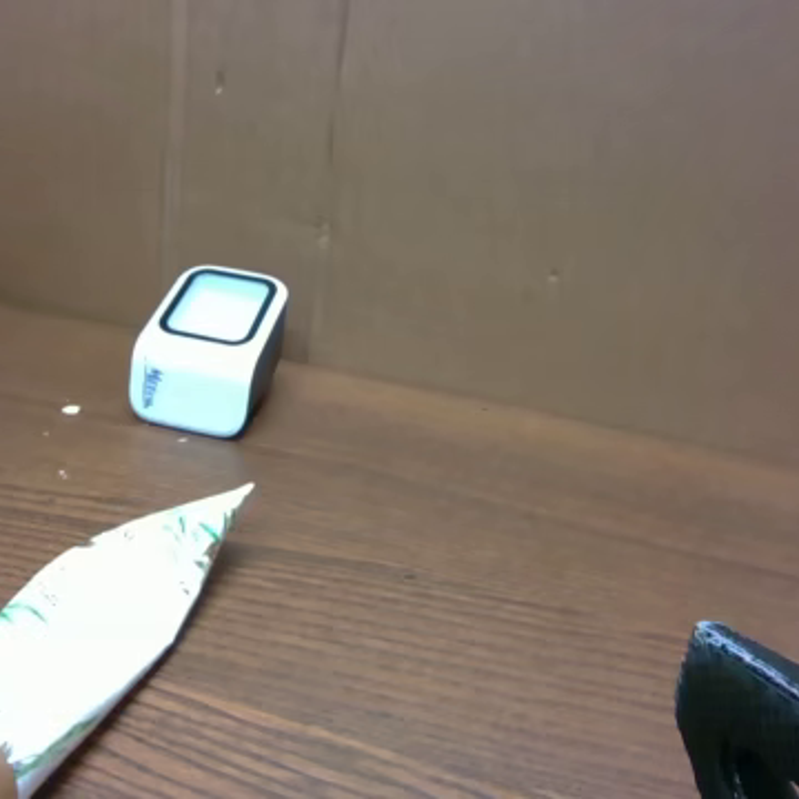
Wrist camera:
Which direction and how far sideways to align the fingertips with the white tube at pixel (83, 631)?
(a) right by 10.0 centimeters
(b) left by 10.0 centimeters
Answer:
b
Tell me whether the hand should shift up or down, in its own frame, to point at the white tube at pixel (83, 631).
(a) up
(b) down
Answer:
b
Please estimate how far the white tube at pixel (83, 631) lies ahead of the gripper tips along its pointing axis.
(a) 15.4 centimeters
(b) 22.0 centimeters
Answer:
a
